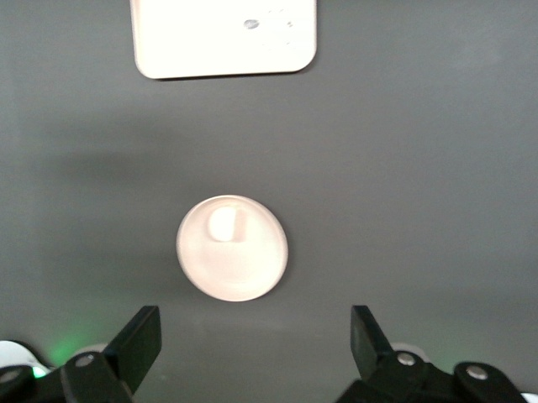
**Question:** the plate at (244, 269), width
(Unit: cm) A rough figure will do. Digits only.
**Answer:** 20

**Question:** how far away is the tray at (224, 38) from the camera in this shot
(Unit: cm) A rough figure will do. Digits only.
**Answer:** 53

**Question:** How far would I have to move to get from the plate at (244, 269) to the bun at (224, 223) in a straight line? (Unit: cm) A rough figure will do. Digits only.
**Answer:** 10

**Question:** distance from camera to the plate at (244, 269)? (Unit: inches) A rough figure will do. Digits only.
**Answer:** 23

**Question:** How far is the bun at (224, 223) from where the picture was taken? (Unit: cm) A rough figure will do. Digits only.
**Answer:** 55

